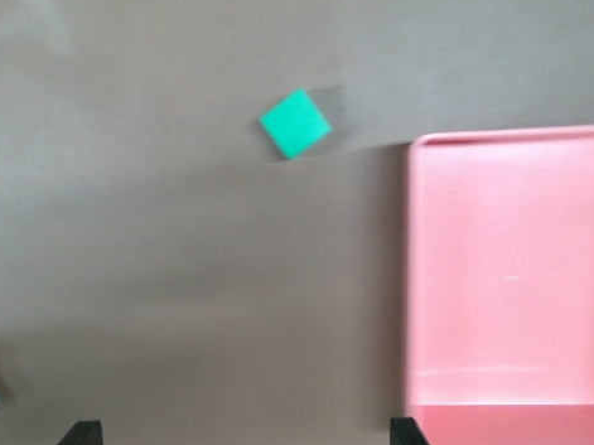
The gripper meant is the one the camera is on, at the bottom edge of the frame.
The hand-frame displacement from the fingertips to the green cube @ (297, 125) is 3cm right, 14cm up and 32cm forward.
